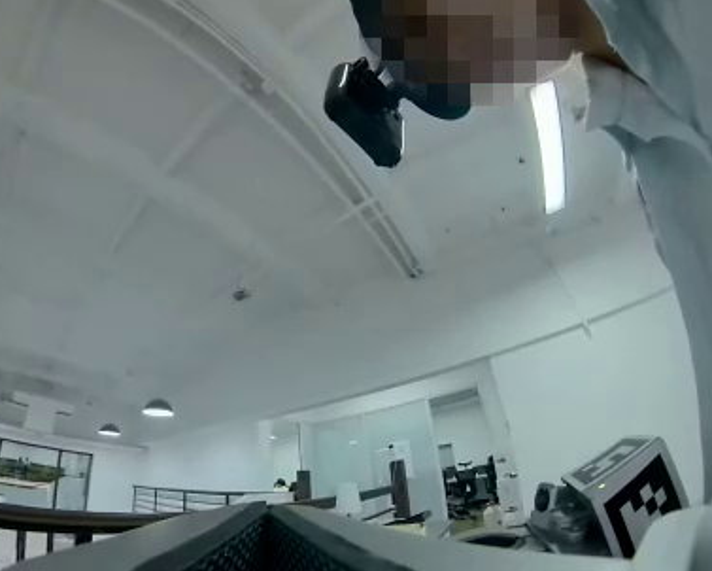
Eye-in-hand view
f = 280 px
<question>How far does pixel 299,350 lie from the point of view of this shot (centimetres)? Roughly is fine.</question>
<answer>415 cm</answer>
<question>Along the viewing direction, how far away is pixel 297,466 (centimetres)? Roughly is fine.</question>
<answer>508 cm</answer>
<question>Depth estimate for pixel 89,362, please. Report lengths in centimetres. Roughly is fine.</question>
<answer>395 cm</answer>
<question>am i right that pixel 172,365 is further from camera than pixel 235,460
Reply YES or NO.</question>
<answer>YES</answer>
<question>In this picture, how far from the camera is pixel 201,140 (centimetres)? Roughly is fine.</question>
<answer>220 cm</answer>
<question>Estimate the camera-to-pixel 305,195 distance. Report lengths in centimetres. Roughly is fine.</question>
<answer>292 cm</answer>
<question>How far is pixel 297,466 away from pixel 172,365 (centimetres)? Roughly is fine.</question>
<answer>342 cm</answer>
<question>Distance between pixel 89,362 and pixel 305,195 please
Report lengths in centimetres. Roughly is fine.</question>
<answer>533 cm</answer>
